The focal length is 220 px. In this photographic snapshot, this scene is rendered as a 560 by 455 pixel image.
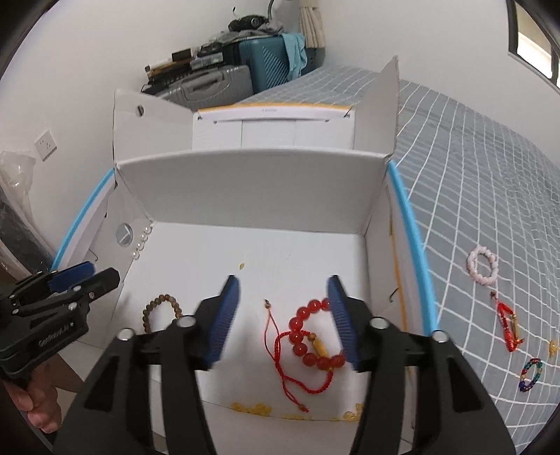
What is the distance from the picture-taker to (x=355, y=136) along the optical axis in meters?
0.373

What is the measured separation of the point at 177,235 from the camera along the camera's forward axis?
0.936 feet

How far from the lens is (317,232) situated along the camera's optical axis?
0.908 ft

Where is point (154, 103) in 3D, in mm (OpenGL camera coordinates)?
(-226, 214, -273)

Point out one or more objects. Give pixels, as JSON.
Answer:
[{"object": "pink bead bracelet", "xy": [483, 264]}, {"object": "grey checked bed", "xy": [490, 175]}, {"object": "red cord charm", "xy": [508, 326]}, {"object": "multicoloured bracelet", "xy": [532, 375]}]

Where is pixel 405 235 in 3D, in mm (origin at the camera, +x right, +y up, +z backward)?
(84, -5, -136)

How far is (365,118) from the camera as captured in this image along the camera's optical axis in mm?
287

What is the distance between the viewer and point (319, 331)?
19.8 centimetres

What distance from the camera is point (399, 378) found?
45 millimetres

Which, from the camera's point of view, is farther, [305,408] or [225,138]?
[225,138]

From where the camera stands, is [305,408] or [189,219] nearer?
[305,408]

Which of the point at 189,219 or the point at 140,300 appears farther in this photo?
the point at 189,219

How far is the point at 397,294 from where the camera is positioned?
141mm

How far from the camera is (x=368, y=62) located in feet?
2.666

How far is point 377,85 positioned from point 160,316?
40.0cm

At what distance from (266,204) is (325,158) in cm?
9.1

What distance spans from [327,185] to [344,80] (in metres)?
0.872

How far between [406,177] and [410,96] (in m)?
0.608
